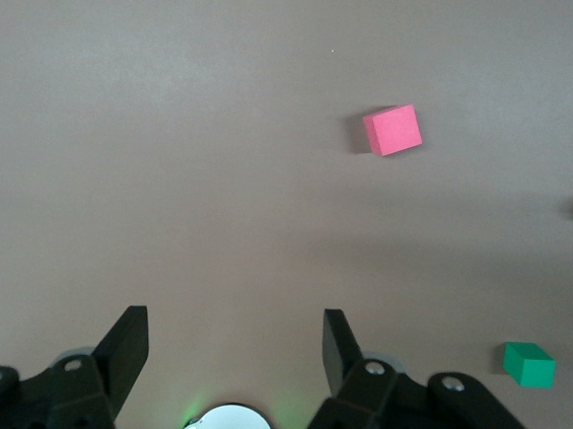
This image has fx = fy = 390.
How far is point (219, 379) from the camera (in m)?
0.71
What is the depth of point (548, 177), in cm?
62.1
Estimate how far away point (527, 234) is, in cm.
63.8
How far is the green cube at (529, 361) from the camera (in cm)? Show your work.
Real size ≈ 7.0 cm
Endpoints: (527, 387), (531, 343)
Apparent size = √((531 − 527)² + (387 − 343)²) = 44 px
Depth = focal length × real size / apparent size = 390 × 7.0 / 44 = 62.0 cm
